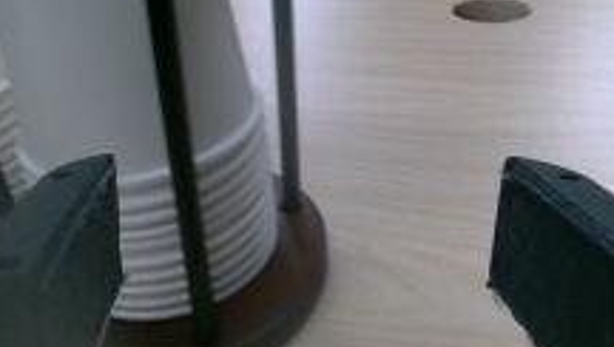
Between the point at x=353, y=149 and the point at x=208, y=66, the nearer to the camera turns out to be the point at x=208, y=66.
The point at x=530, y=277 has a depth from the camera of 3.7 inches.
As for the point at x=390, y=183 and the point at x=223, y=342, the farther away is the point at x=390, y=183.
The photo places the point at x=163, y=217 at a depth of 6.4 inches.
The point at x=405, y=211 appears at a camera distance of 9.5 inches.
